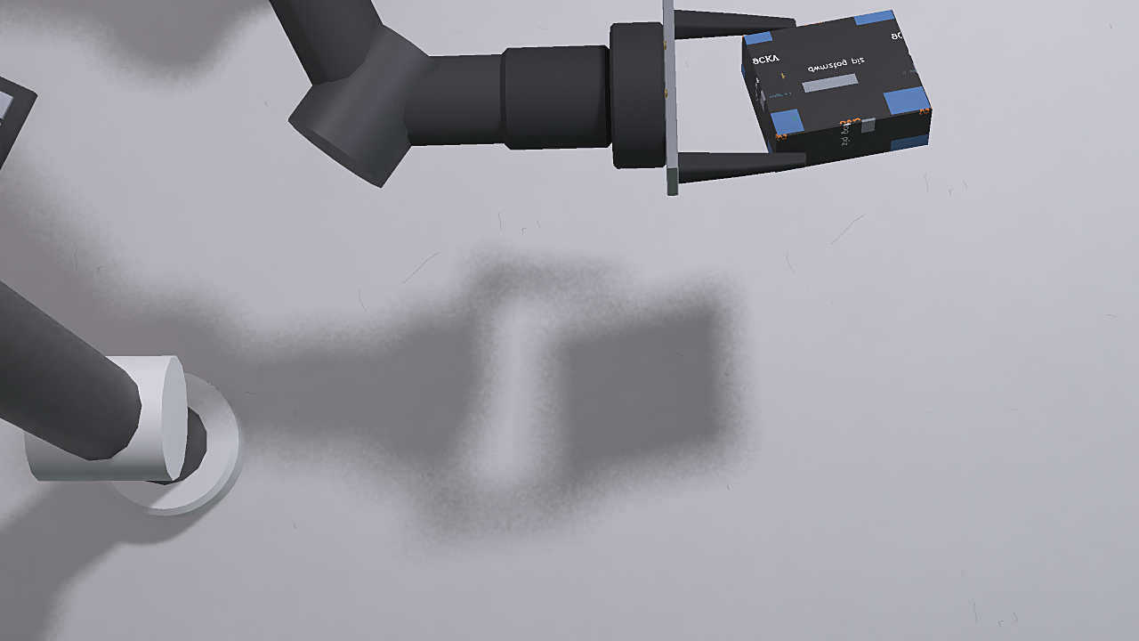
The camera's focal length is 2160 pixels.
If I'm looking through this camera, how far away is the spot at [505, 575]? In metres, please. About 1.38 m.
What's the 3D distance the spot at [149, 352] to the box at [836, 89]? In metres, please. About 0.52 m.
Of the box at [836, 89] and the spot at [604, 291], which has the smaller depth? The box at [836, 89].
Farther one, the spot at [429, 309] or the spot at [582, 58]? The spot at [429, 309].
Q: distance between the spot at [33, 28] and the spot at [604, 291]? In metres, please. About 0.42 m.
Estimate depth: the spot at [33, 28]. In metres, please. About 1.44 m.
Can you tell how far the spot at [149, 352] is from the camera? In metres, please. About 1.40 m.
